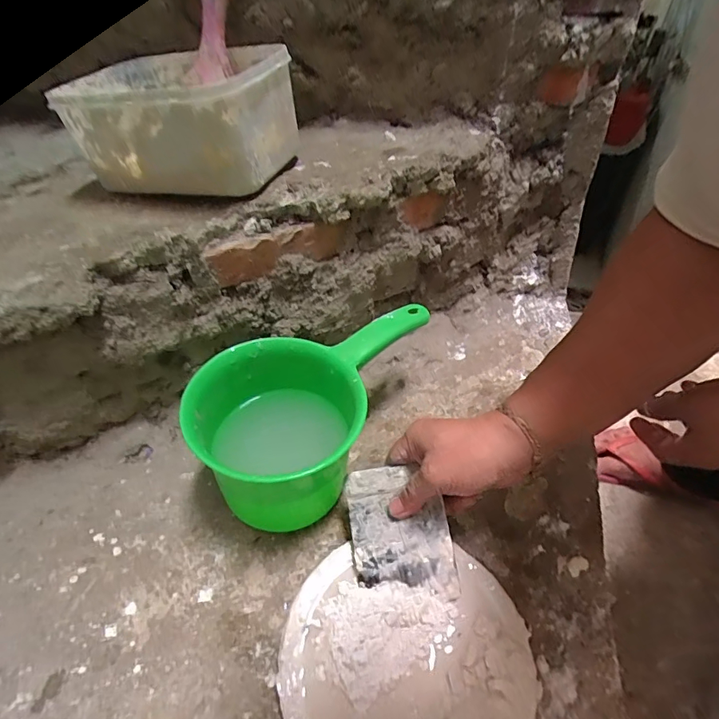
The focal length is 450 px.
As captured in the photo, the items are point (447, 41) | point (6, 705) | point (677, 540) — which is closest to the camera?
point (6, 705)

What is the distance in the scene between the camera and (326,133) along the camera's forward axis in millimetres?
513

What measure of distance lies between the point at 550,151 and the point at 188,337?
1.460ft

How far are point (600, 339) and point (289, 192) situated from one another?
28.9 centimetres

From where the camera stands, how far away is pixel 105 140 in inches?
15.12

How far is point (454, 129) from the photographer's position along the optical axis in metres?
0.487

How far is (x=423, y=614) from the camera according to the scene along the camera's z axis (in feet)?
1.124

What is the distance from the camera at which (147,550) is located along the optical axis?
394 millimetres

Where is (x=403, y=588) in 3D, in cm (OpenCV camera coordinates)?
(3.5, 18.1, 35.5)

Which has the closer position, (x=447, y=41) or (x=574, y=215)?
(x=447, y=41)

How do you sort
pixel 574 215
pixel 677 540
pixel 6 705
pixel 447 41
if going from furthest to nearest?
pixel 677 540 → pixel 574 215 → pixel 447 41 → pixel 6 705

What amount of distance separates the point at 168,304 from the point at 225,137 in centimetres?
14.7

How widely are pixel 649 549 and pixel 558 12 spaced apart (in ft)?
2.166

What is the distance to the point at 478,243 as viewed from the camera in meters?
0.545

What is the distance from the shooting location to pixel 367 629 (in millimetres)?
334

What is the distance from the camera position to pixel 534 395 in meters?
0.326

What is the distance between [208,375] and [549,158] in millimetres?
447

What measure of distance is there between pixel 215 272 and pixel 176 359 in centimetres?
9.7

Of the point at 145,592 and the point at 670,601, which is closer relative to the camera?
the point at 145,592

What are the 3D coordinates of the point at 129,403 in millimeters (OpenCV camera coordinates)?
(-228, 44, 444)

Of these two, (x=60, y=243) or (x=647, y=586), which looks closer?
(x=60, y=243)

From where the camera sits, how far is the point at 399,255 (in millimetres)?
481

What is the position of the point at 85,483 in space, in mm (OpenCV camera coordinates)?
(-264, 119, 431)
